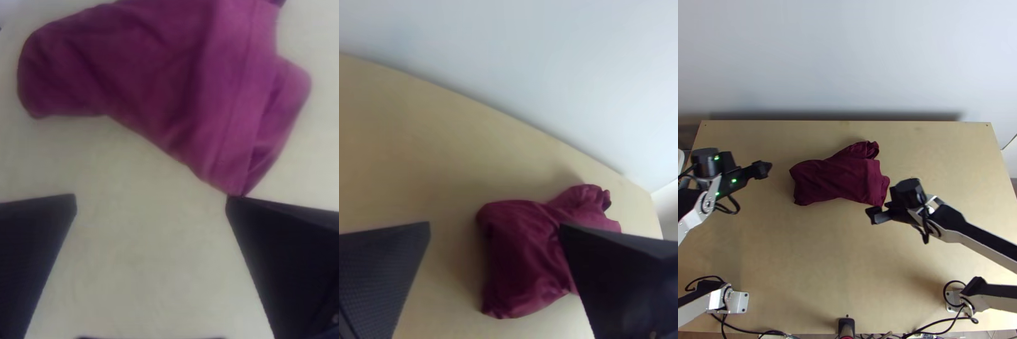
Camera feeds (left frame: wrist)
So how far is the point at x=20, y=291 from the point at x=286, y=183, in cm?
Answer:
17.7 cm
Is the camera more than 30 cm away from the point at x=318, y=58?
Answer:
No.
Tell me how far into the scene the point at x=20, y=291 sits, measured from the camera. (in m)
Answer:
0.063 m.
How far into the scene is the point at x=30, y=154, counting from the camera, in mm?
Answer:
The camera is 271 mm from the point at x=30, y=154.
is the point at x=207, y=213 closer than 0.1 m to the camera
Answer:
No.
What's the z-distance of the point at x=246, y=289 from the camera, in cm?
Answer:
I'd say 15.8 cm.
